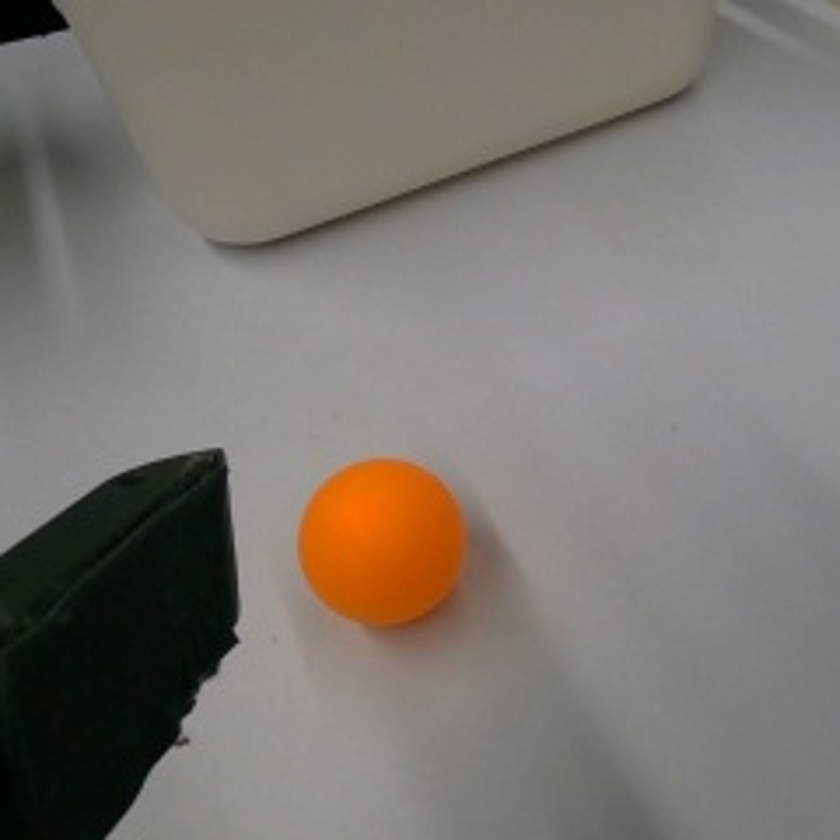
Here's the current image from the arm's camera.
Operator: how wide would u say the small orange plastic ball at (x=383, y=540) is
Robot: 39 mm
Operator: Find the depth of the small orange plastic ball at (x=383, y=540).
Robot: 172 mm
